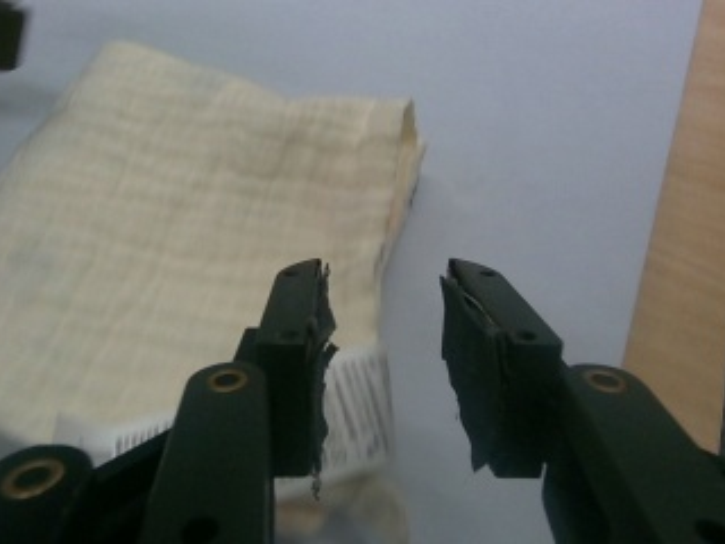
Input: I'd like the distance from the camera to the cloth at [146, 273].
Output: 171 millimeters.
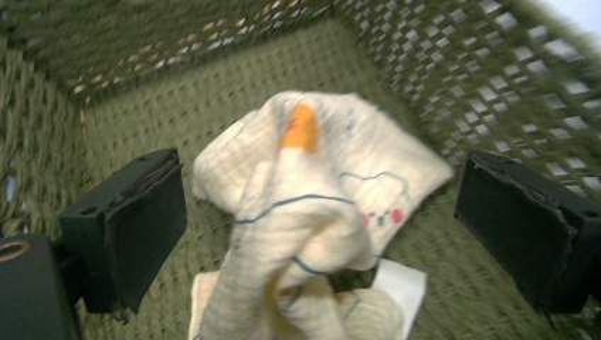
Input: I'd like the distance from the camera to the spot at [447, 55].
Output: 176 millimeters.
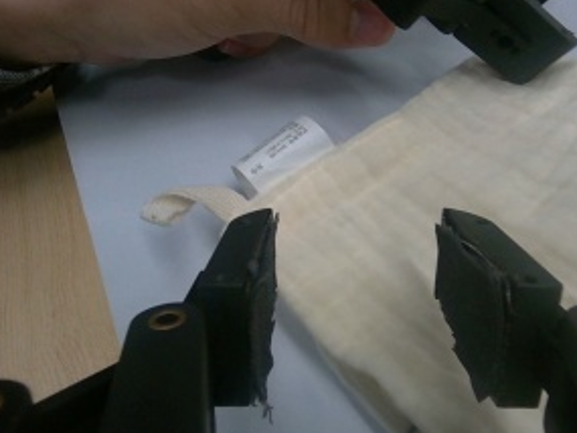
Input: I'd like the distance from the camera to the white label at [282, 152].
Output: 159 millimeters.
